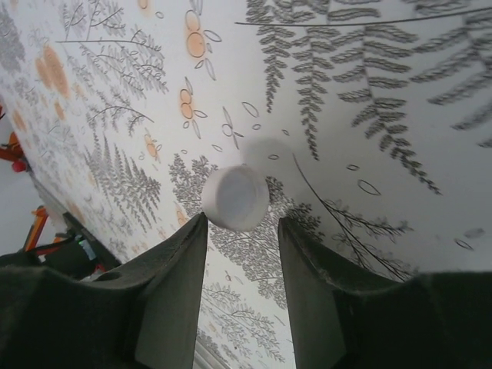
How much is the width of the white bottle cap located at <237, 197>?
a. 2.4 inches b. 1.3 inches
b.
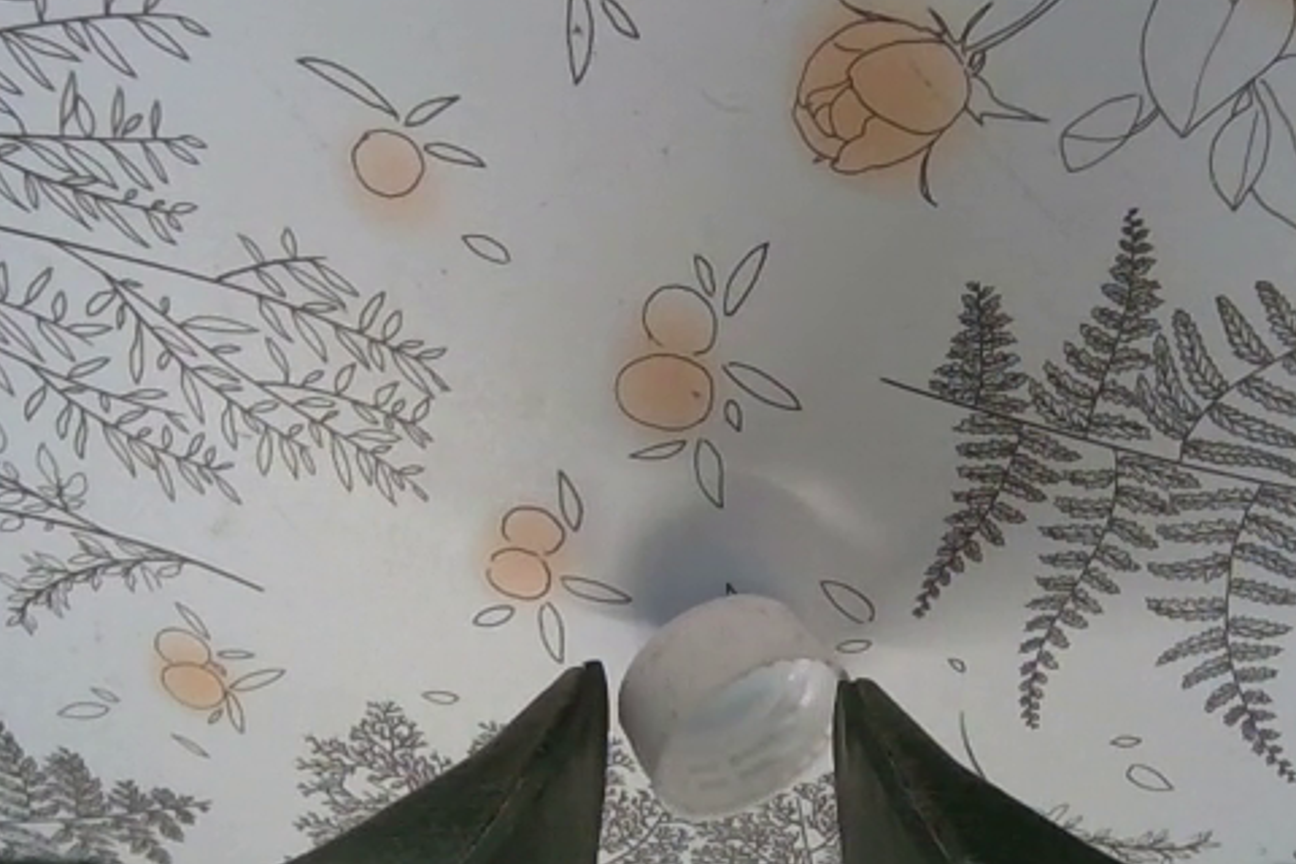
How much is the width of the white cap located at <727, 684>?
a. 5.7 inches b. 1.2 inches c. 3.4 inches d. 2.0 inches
b.
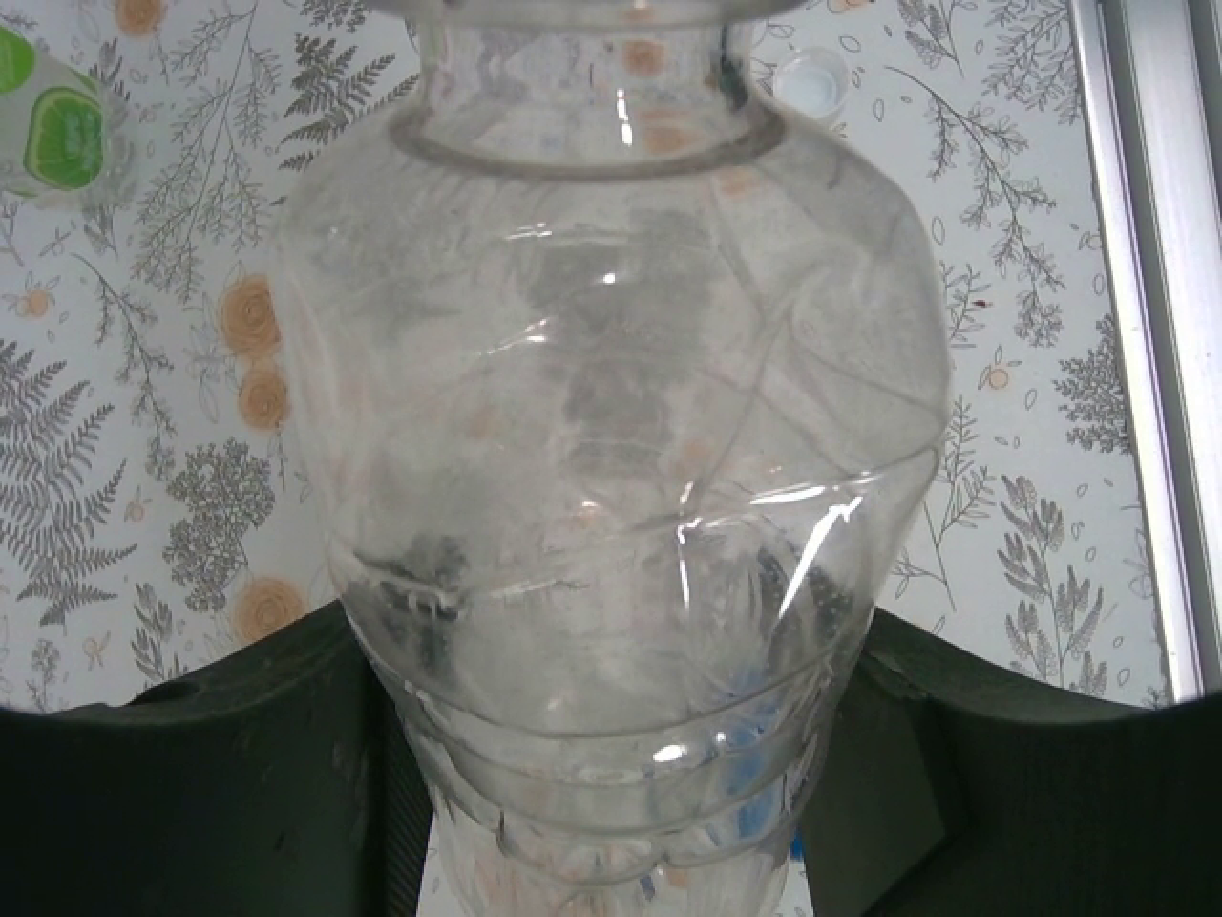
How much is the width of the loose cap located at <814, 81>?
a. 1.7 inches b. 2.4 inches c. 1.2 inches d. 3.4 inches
c.
